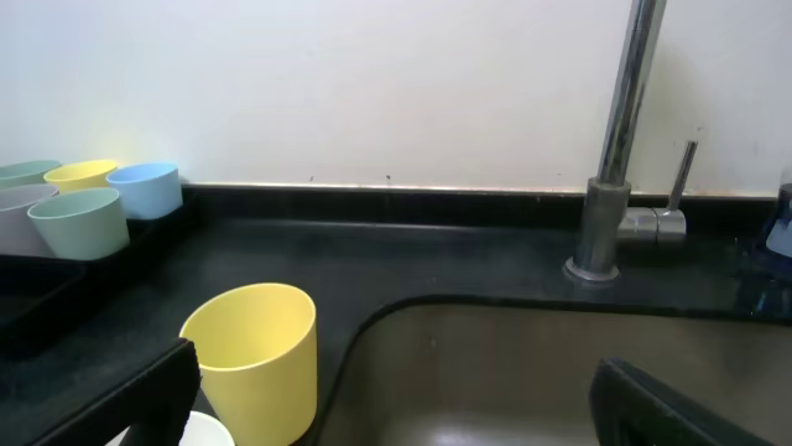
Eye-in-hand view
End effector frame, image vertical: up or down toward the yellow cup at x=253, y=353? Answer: down
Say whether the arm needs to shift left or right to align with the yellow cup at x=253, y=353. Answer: left
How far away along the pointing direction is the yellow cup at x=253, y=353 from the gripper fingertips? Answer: roughly 12.8 centimetres
